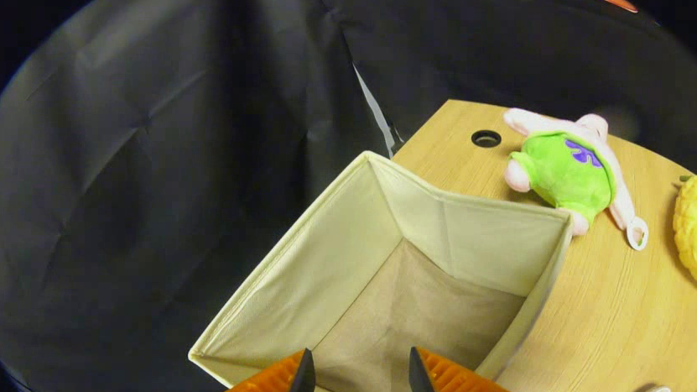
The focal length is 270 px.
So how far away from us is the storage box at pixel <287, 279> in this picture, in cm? 23.4
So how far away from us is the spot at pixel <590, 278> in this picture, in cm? 21.7
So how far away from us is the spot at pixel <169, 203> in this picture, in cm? 54.3
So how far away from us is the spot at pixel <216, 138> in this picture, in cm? 58.7
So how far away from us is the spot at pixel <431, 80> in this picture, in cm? 70.5
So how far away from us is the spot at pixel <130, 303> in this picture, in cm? 47.6
